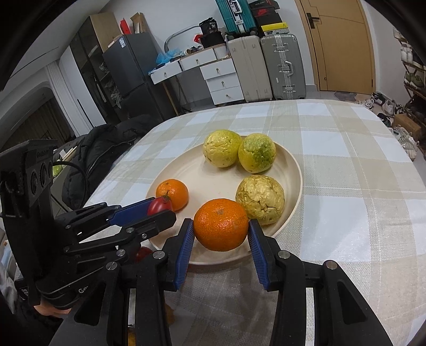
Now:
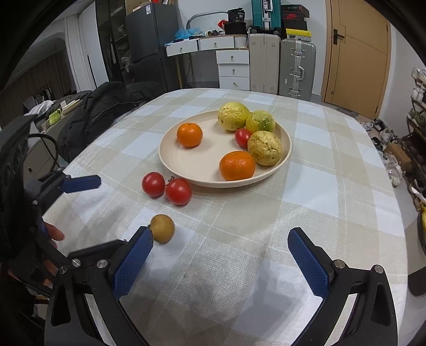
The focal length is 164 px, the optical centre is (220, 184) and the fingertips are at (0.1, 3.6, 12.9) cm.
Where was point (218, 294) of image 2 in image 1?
out of view
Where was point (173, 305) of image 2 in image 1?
out of view
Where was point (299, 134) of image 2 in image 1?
[307, 148]
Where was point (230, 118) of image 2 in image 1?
[218, 153]
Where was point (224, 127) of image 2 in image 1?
[215, 165]
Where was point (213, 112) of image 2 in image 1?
[201, 146]
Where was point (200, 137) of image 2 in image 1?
[185, 193]
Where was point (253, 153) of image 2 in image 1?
[246, 211]
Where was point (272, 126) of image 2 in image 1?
[272, 153]
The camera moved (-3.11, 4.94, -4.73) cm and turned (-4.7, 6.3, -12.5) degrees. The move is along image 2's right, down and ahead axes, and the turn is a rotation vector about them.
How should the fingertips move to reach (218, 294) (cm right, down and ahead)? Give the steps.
Match in image 1: out of view, so can't triangulate
Estimated depth: about 11.9 cm
Right of the camera: about -0.2 cm
Down from the camera: about 9.6 cm
From the fingertips = (right, down, depth) - fingertips = (-0.2, 9.6, 11.9) - (0.1, 3.6, 12.9) = (-0.3, 6.0, -1.0) cm
If I closed now, would that point be between the fingertips? no
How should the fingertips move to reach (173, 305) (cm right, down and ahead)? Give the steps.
Match in image 1: out of view, so can't triangulate
Estimated depth: about 11.1 cm
Right of the camera: about -4.2 cm
Down from the camera: about 10.6 cm
From the fingertips = (right, down, depth) - fingertips = (-4.2, 10.6, 11.1) - (0.1, 3.6, 12.9) = (-4.3, 7.0, -1.8) cm
If I closed now, would that point be between the fingertips? no
